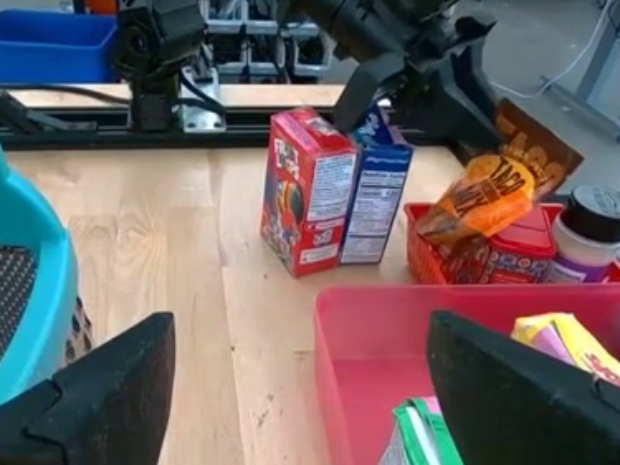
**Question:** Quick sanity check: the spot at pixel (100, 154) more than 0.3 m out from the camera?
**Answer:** yes

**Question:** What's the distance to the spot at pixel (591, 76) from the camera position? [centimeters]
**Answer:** 290.6

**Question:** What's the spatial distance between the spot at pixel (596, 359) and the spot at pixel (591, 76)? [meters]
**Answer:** 3.057

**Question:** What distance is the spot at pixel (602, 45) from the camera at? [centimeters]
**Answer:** 278.6

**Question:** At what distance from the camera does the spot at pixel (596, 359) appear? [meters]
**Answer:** 0.266

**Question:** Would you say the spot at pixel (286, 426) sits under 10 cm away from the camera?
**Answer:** no

